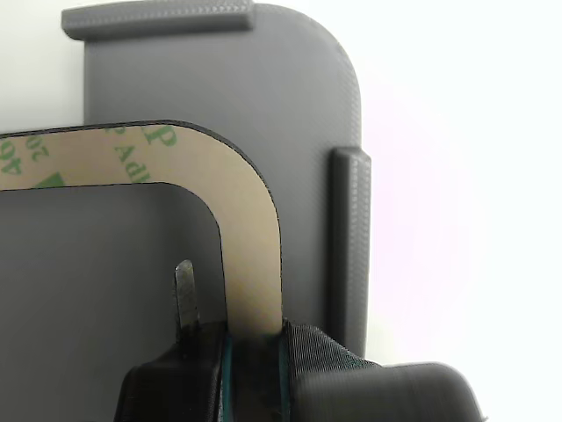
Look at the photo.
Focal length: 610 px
- measured depth of the surface at (165, 210): 186 mm
- the surface at (478, 134)/the surface at (349, 131) closer to camera: the surface at (349, 131)
- further back: the surface at (420, 76) or the surface at (313, 98): the surface at (420, 76)
- depth at the surface at (511, 27): 221 mm
- the surface at (349, 131) to the surface at (493, 156) straight line: 85 mm
- straight-line distance the surface at (478, 134) to the surface at (313, 98): 88 mm
- the surface at (493, 156) distance to camera: 233 mm
